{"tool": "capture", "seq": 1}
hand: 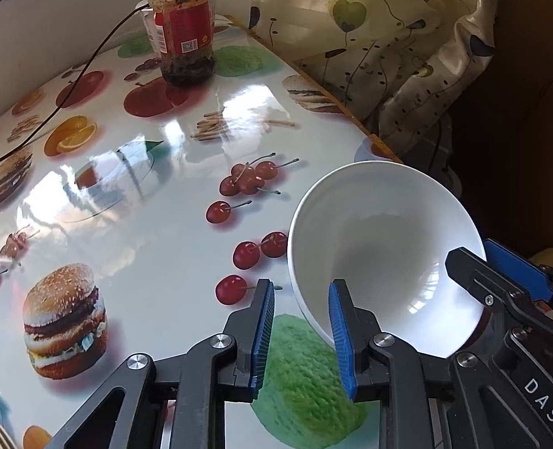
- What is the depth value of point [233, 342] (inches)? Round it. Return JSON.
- {"value_in": 3}
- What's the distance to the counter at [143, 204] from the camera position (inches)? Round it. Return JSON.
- {"value_in": 8}
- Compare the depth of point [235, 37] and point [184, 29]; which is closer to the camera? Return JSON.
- {"value": "point [184, 29]"}
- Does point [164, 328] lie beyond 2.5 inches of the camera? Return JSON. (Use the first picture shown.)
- {"value": true}
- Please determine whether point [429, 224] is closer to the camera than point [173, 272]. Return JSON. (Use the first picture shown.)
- {"value": true}
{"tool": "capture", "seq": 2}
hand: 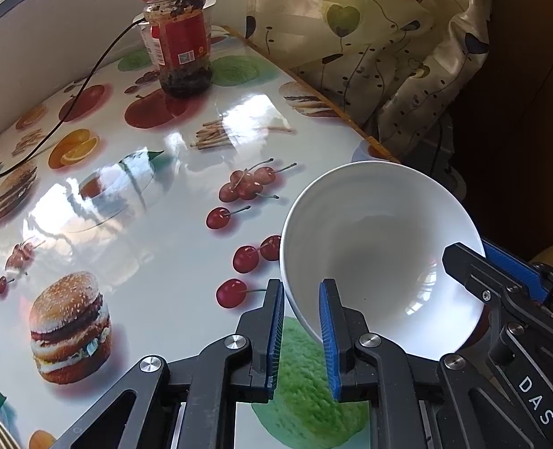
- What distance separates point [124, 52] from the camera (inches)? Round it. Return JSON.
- {"value_in": 14}
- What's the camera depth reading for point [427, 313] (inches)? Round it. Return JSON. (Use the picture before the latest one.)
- {"value_in": 5}
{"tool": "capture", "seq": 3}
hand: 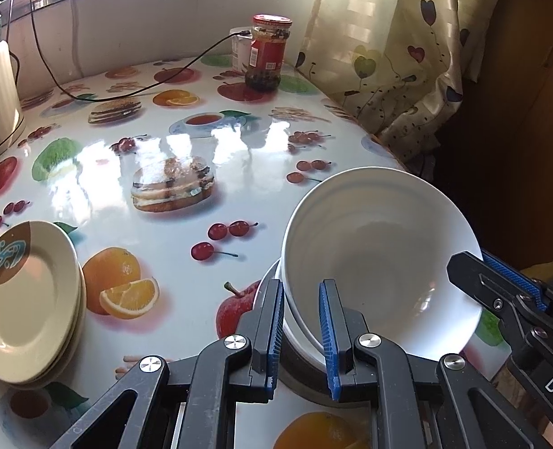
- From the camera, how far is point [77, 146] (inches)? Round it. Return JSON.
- {"value_in": 12}
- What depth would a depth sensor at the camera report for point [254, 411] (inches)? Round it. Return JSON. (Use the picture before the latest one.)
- {"value_in": 5}
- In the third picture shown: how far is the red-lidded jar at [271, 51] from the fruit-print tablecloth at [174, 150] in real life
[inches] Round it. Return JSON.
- {"value_in": 9}
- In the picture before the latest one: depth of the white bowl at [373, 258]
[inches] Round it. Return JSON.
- {"value_in": 6}
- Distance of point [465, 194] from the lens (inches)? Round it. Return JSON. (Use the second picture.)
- {"value_in": 25}
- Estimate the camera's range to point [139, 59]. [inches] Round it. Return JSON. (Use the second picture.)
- {"value_in": 14}
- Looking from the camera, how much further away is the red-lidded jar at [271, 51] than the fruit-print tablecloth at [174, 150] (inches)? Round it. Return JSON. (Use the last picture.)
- {"value_in": 3}
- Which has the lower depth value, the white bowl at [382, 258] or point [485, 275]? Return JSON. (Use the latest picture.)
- {"value": "point [485, 275]"}
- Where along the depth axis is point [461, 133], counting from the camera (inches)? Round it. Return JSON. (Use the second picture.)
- {"value_in": 27}
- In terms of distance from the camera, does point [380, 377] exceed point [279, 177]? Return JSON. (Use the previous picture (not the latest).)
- {"value": false}
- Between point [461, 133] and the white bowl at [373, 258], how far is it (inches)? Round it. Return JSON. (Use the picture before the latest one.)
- {"value_in": 32}
